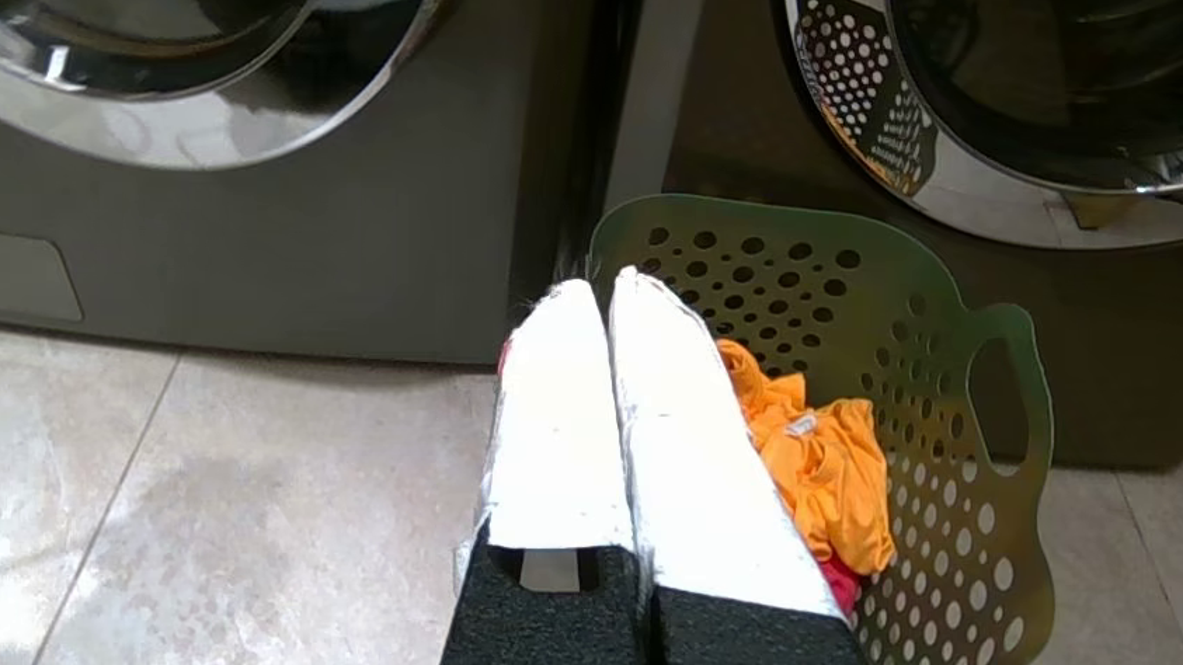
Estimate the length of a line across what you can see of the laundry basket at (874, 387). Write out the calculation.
Actual span ≈ 37.1 cm
Edges: (747, 203), (1047, 637)
Apparent span = √((1047 - 747)² + (637 - 203)²) = 528 px
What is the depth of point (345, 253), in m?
0.847
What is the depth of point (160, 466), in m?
0.869
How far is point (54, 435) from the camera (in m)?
0.882
